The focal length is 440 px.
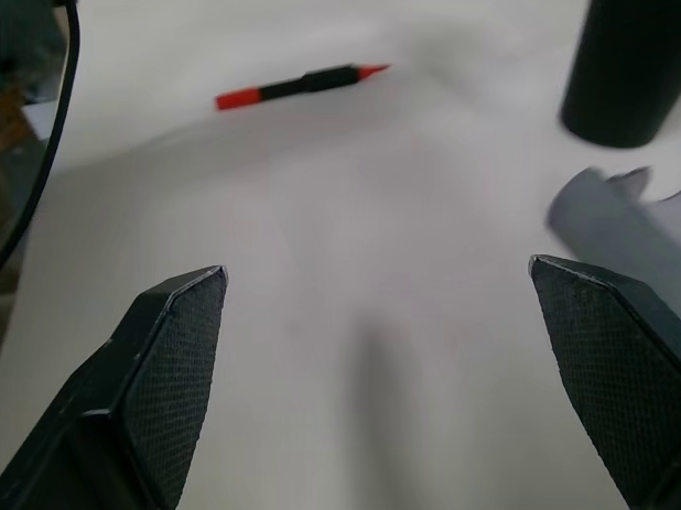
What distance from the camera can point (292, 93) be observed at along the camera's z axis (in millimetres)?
320

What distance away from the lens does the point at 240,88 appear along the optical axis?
0.33 metres

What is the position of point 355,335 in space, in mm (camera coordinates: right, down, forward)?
(6, 33, 180)

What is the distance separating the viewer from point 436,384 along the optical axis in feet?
0.53

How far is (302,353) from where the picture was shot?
0.573 ft

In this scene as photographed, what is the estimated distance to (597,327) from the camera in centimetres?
7.6

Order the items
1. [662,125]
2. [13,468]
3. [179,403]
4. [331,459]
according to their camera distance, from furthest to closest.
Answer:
[662,125] > [331,459] > [179,403] > [13,468]

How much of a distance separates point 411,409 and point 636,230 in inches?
4.64

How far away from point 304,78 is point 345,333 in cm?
21.9

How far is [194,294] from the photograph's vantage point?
81 mm

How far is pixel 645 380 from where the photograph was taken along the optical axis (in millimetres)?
64

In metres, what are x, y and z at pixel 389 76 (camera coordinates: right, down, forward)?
(0.038, -0.138, 0.336)

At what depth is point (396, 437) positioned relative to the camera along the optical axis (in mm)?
150

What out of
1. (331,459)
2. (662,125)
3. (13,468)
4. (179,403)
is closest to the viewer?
(13,468)

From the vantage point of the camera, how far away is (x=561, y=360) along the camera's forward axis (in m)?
0.09

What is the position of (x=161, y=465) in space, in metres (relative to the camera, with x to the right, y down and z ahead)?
(-0.027, 0.031, 0.064)

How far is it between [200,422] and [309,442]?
3.16 inches

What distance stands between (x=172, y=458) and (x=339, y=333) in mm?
117

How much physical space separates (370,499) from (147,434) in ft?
0.33

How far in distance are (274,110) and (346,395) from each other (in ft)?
0.72

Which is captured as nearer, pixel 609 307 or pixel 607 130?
pixel 609 307

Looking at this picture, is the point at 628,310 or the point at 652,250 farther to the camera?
the point at 652,250
